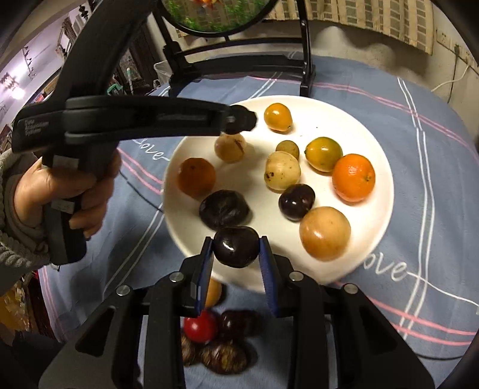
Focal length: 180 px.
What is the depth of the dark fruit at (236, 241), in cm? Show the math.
Real span ≈ 2.7 cm
Endpoints: (236, 226), (236, 267)
Span in the image = 267 - 226 = 41 px
Distance = focal length * real span / span in the image = 180 * 2.7 / 41 = 11.9 cm
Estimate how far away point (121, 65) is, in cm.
113.2
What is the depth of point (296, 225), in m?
0.170
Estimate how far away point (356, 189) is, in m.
0.142
